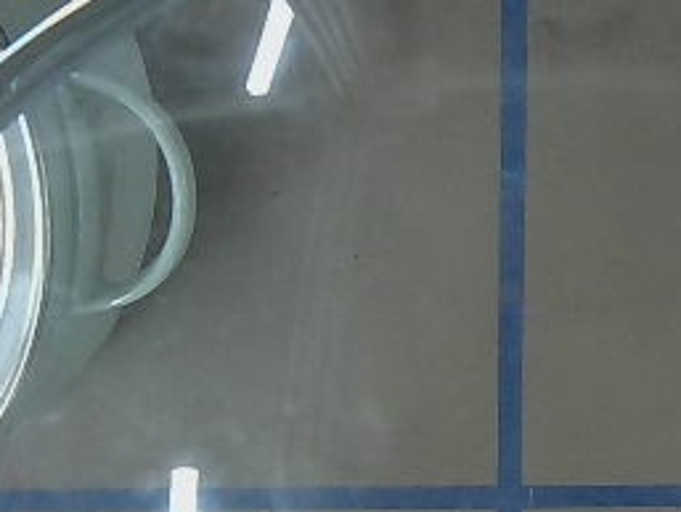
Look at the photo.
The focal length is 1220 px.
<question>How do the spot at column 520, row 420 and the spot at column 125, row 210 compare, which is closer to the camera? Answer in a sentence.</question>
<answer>The spot at column 125, row 210 is nearer.</answer>
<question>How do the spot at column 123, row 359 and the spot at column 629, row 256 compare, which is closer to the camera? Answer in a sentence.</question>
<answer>The spot at column 123, row 359 is nearer.</answer>
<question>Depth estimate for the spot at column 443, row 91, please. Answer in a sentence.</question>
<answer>The spot at column 443, row 91 sits about 43.0cm away.</answer>
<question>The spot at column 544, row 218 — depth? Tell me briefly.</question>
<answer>46.2cm or so.</answer>
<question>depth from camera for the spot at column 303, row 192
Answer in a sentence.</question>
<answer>Its depth is about 42.8cm.</answer>
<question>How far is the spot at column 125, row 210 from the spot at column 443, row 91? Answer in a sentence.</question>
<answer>I get 13.2cm.</answer>
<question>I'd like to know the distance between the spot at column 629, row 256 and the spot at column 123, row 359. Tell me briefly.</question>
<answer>19.2cm</answer>
